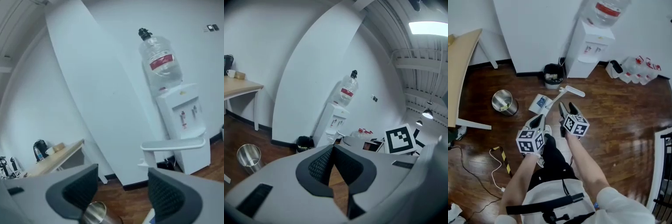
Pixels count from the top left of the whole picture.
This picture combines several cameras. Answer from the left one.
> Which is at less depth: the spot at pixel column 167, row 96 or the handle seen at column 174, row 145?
The handle seen at column 174, row 145
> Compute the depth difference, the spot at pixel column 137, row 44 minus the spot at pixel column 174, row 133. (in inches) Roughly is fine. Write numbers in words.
Eight inches
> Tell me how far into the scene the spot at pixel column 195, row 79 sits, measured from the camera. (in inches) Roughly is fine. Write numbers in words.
Twenty-eight inches
